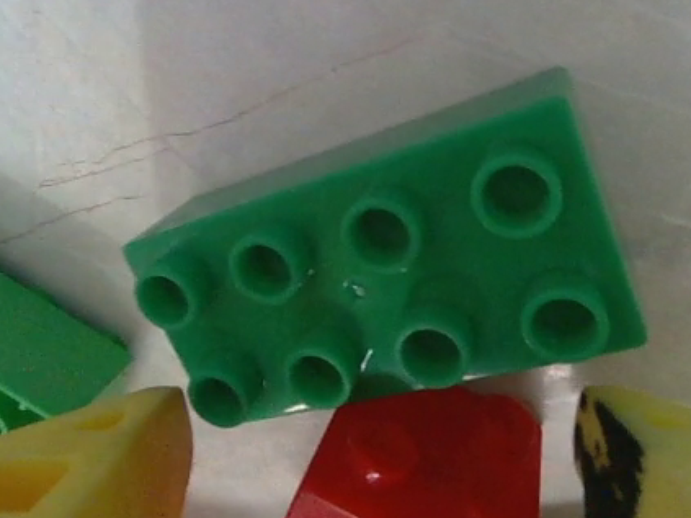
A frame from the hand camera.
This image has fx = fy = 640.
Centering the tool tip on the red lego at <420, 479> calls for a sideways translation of 0.5cm right.
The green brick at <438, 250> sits 3.2cm from the gripper's fingertips.
